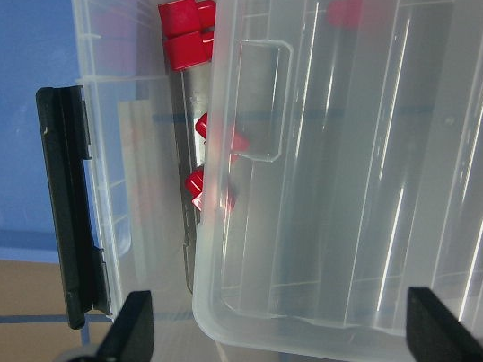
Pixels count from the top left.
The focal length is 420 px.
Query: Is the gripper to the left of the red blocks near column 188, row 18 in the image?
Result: no
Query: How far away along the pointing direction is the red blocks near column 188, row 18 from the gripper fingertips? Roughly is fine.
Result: 27 centimetres
